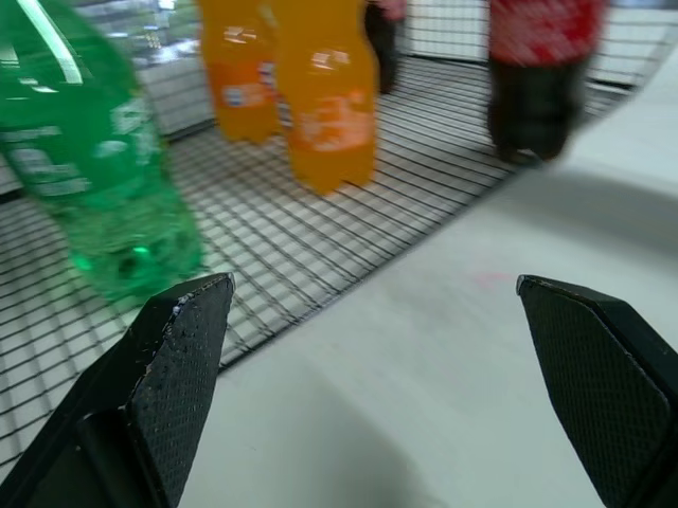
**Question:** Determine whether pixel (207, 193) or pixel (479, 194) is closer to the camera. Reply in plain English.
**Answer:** It's pixel (479, 194).

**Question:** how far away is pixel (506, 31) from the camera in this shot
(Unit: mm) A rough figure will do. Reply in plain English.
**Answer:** About 232 mm.

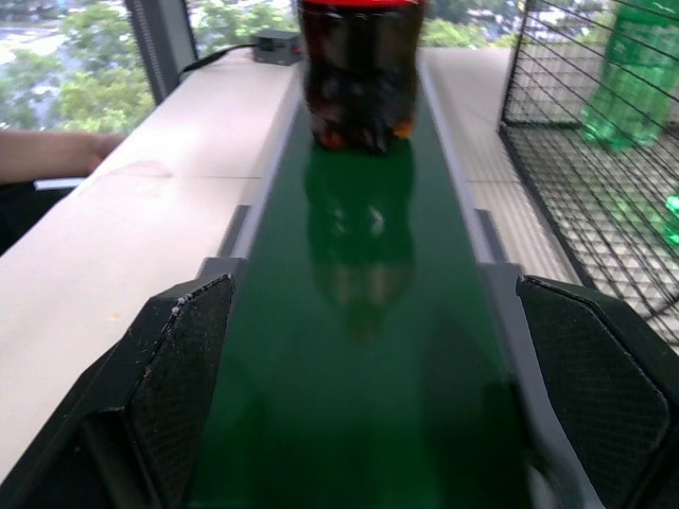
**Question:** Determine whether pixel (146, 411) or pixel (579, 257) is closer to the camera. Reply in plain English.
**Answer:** It's pixel (146, 411).

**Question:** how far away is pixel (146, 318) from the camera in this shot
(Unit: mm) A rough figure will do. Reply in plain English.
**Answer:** About 70 mm.

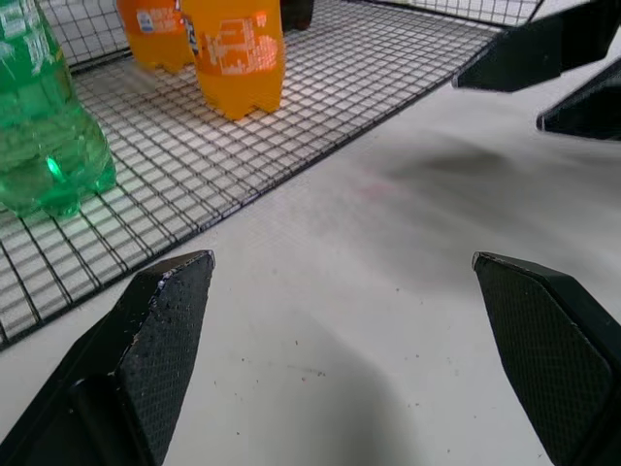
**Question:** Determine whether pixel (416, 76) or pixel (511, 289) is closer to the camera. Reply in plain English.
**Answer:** It's pixel (511, 289).

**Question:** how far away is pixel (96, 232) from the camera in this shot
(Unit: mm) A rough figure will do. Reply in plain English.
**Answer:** About 199 mm.

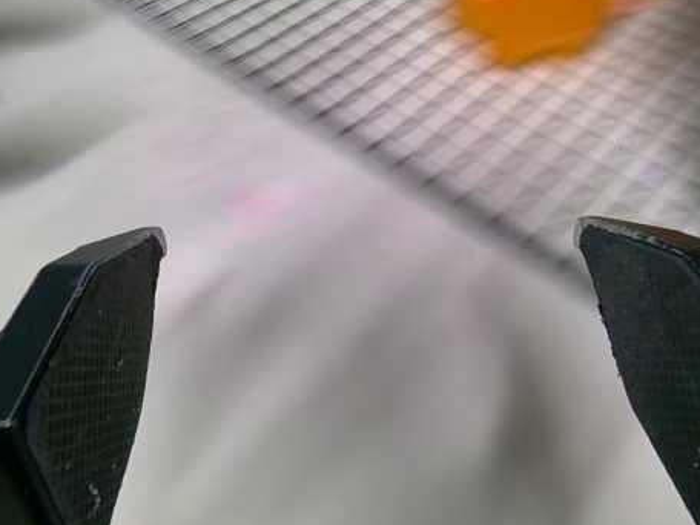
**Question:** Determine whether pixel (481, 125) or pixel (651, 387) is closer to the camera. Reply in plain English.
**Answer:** It's pixel (651, 387).

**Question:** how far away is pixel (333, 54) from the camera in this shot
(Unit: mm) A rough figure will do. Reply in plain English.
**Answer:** About 247 mm.

